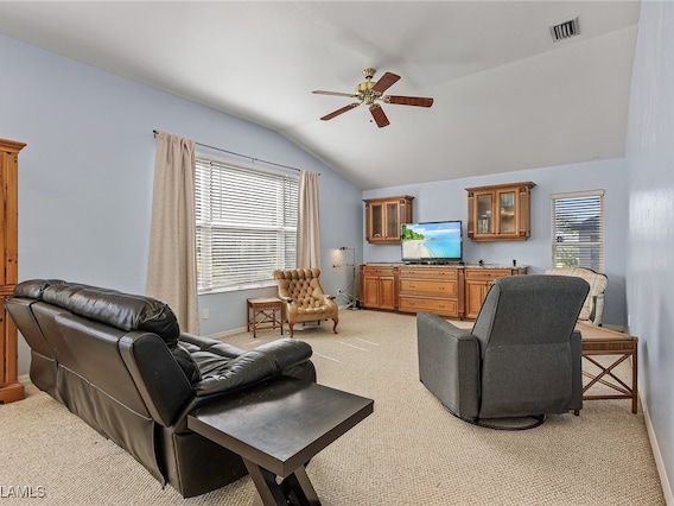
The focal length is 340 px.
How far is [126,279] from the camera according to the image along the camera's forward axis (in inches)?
144

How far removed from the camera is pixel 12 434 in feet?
7.01

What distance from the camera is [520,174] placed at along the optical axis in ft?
17.4

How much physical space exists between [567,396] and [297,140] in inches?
190

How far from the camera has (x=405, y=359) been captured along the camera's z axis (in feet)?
11.6

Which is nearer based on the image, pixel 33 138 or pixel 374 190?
pixel 33 138

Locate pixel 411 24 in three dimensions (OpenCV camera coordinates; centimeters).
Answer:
(62, -191, 280)

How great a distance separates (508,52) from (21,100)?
4.47 metres

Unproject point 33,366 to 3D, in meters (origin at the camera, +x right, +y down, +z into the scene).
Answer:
(-2.30, 0.86, 2.60)

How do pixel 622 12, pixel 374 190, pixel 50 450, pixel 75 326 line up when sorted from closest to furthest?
pixel 75 326, pixel 50 450, pixel 622 12, pixel 374 190

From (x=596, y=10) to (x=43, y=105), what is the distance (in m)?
4.80

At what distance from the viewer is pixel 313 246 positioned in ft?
18.6

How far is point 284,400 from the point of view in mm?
1335

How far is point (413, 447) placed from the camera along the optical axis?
1.95 meters

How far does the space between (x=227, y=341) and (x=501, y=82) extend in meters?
4.45

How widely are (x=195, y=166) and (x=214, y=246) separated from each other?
3.41ft

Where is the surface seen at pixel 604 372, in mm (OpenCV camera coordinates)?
(1917, 854, 2380)

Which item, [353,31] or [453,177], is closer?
[353,31]

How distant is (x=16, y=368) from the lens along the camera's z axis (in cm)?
260

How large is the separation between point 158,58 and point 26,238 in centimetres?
203

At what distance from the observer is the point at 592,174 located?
15.6ft

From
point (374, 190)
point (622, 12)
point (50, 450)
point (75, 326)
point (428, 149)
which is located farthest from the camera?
point (374, 190)

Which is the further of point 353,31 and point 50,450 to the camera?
point 353,31
